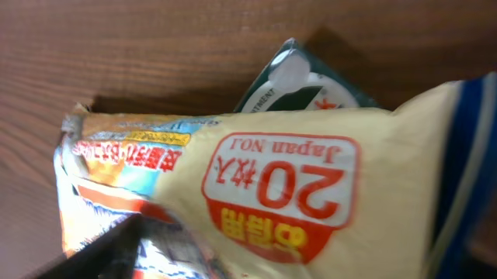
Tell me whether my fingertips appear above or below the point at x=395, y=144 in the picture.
below
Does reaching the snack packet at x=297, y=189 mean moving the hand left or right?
right
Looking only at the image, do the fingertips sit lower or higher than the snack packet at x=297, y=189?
lower
